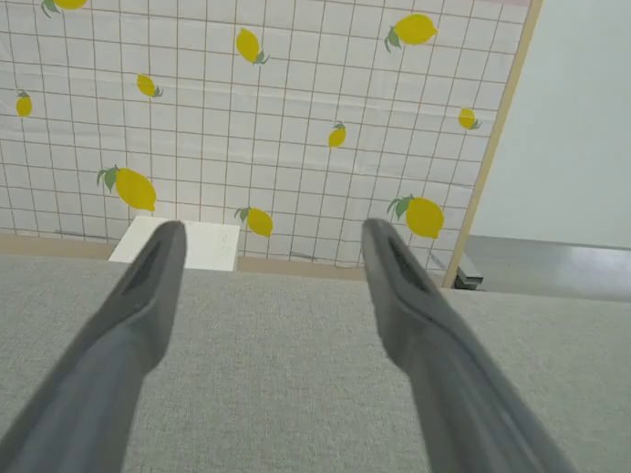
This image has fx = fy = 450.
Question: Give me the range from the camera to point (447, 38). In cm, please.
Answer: 76.3 cm

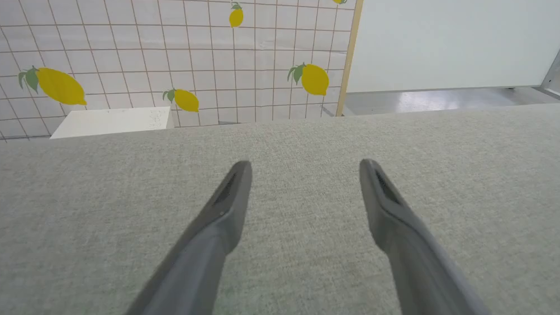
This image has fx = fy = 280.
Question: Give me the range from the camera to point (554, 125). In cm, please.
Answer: 25.5 cm

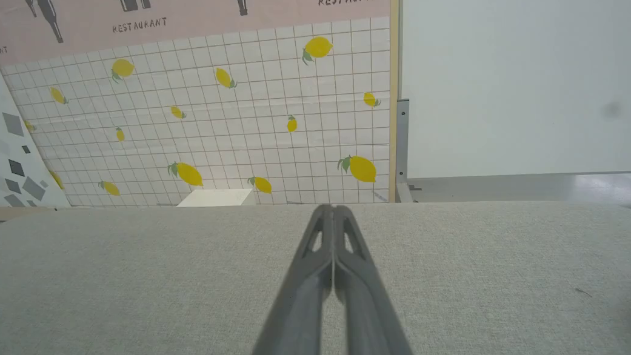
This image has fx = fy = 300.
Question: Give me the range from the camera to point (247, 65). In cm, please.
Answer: 81.8 cm

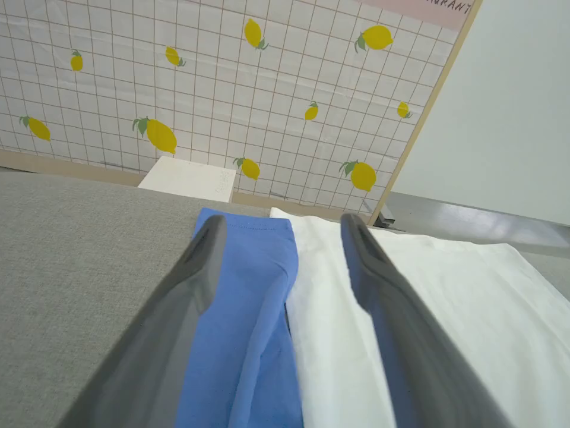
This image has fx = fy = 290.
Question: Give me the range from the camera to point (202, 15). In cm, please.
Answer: 60.9 cm

